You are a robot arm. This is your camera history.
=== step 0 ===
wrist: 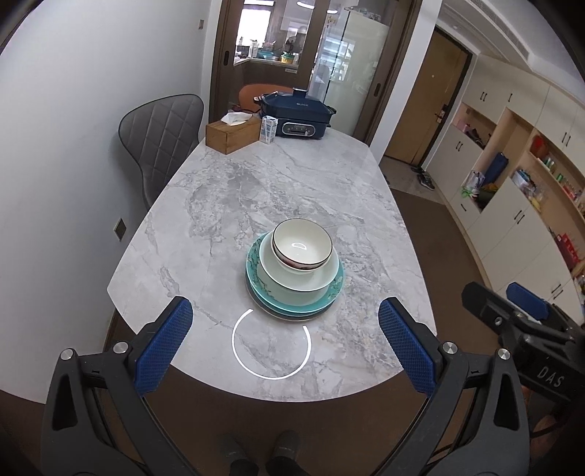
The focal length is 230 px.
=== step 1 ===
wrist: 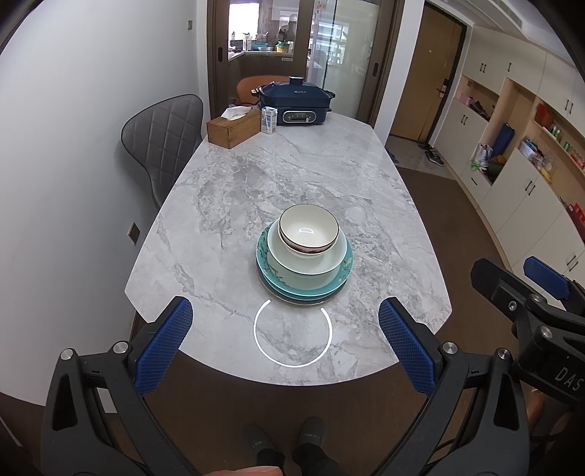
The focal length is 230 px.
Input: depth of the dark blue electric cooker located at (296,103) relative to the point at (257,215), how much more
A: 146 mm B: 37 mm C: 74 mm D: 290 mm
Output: D
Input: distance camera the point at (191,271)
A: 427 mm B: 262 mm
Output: A
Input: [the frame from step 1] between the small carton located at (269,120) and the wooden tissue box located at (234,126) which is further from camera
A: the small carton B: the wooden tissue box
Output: A
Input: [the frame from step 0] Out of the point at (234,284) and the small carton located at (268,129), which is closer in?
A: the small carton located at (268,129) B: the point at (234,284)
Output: B
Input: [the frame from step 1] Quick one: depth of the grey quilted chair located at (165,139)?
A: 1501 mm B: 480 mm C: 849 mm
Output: C
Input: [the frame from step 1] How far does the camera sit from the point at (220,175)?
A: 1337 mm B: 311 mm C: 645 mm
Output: C
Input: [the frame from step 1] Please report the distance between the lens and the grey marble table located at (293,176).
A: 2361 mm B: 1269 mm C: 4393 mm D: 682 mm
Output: D
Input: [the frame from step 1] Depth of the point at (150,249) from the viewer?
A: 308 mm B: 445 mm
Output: B
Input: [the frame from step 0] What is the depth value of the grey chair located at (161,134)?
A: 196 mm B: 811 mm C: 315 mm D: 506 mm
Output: B
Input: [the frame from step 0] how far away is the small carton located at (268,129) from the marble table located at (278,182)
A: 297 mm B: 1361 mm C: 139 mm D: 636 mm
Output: A
